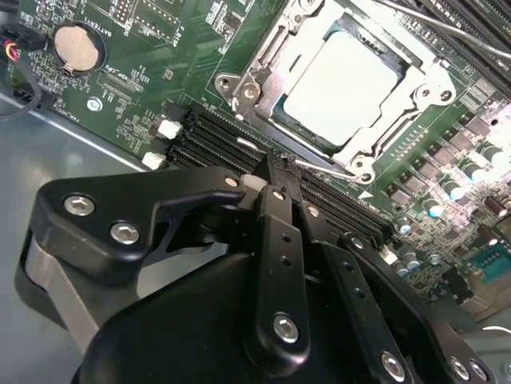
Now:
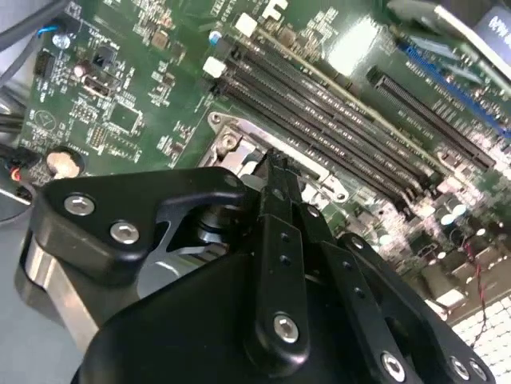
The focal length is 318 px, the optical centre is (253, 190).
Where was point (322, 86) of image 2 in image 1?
out of view
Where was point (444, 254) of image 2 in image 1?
out of view
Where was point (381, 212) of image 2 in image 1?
[494, 122]
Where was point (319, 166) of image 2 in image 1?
[424, 47]
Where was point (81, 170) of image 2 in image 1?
[101, 58]
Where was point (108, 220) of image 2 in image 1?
on the gripper
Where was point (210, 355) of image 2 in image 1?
on the gripper
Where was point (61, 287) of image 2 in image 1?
on the gripper
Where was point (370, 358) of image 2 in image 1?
on the gripper
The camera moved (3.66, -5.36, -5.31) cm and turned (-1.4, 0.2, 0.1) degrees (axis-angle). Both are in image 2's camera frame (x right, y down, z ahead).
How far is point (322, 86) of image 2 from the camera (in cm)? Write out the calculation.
In image 1: out of view, so can't triangulate
Depth by eye ≈ 16.6 cm
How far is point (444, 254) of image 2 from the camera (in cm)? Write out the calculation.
In image 1: out of view, so can't triangulate
Depth by eye ≈ 21.7 cm
